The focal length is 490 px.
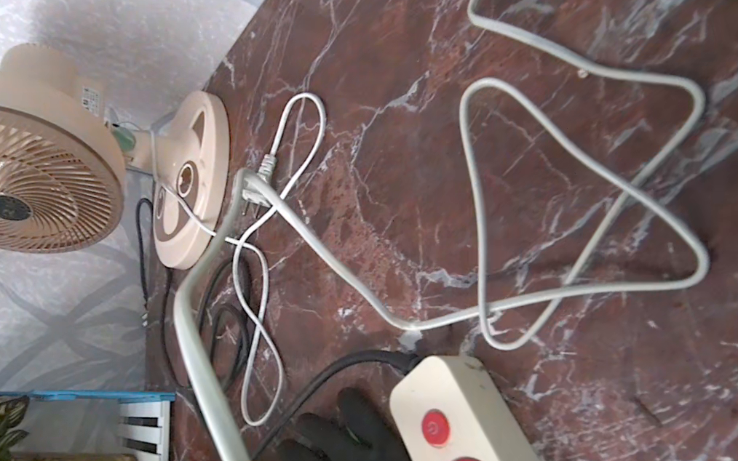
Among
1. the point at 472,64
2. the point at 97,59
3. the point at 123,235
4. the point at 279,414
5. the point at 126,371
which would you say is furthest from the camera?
the point at 123,235

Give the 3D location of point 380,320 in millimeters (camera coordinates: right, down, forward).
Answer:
(5, 57, 336)

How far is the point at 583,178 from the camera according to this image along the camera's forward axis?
259 millimetres

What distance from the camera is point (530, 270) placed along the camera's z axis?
10.52 inches

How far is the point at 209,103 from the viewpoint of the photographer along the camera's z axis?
1.911 feet

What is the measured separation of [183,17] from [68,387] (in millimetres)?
533

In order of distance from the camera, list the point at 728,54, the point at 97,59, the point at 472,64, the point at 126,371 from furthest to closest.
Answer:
the point at 126,371 → the point at 97,59 → the point at 472,64 → the point at 728,54

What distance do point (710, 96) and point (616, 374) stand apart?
4.16 inches

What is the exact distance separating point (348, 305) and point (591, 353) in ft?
0.541

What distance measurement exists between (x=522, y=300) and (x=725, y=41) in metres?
0.117

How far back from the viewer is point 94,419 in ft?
2.221

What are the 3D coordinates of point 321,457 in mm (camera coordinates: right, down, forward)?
(-34, 151, 336)

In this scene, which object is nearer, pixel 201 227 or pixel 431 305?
pixel 431 305

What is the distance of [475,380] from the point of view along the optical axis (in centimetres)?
25.9

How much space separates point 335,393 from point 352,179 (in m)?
0.150

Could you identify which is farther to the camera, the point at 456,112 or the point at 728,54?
the point at 456,112

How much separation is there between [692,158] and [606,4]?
0.269 feet

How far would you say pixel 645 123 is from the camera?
245mm

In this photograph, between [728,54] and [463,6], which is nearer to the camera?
[728,54]

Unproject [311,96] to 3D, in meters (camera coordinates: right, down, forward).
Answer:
(-0.053, -0.105, 0.434)

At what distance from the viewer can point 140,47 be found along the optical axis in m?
0.629

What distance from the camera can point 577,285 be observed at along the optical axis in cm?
25.0

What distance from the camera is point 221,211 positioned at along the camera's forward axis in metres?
0.555
